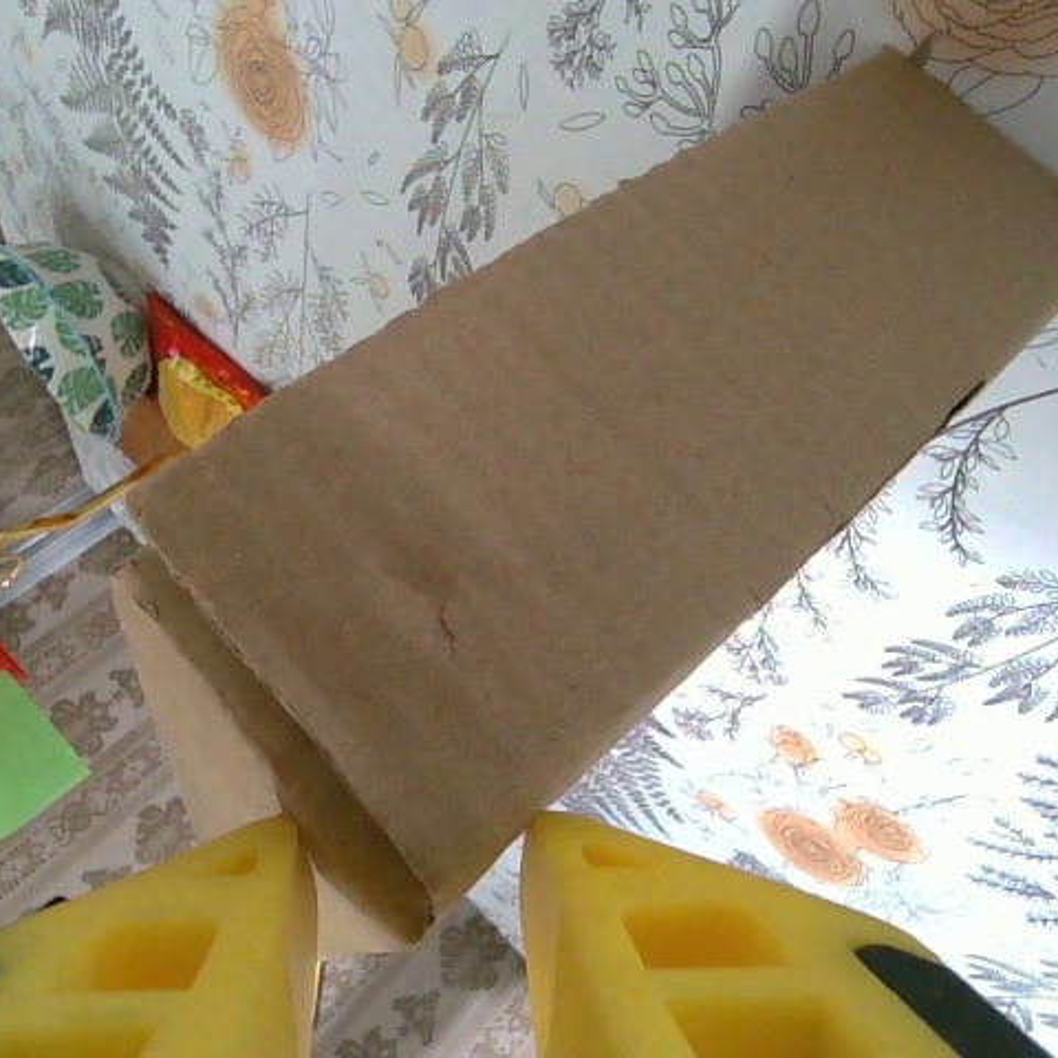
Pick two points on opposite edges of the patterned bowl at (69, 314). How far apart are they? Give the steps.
True size ≈ 9.3 cm
Edge pixels: (32, 245), (130, 407)
Size in the image = sqrt((130 - 32)^2 + (407 - 245)^2) = 189 px
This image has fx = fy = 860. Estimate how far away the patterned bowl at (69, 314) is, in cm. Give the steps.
Distance = focal length * true size / size in the image = 860 * 9.3 / 189 = 42.3 cm
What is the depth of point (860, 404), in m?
0.11
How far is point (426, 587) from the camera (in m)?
0.09
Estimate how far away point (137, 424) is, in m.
0.56
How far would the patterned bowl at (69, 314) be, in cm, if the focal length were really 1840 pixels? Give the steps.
Distance = focal length * true size / size in the image = 1840 * 9.3 / 189 = 90.5 cm
